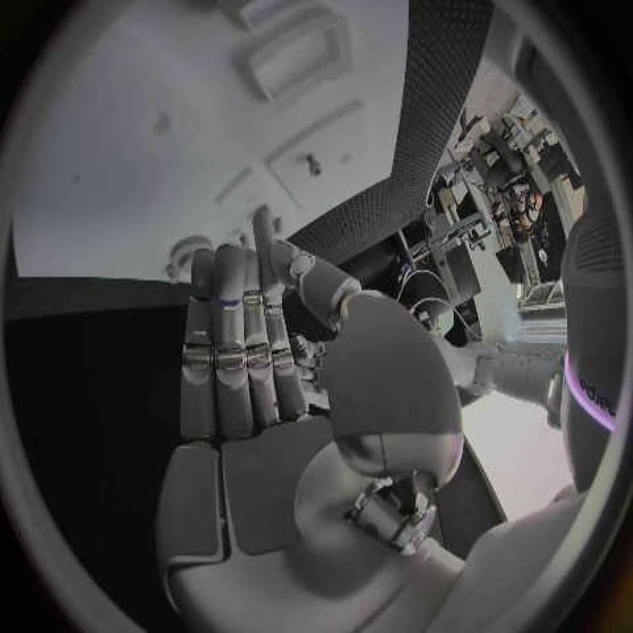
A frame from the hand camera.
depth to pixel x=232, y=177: 6.0 inches
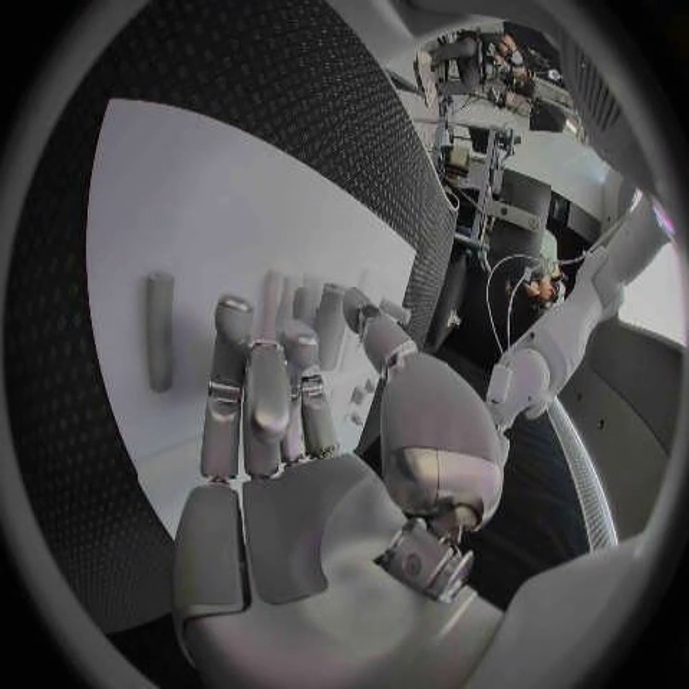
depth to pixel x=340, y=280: 7.4 inches
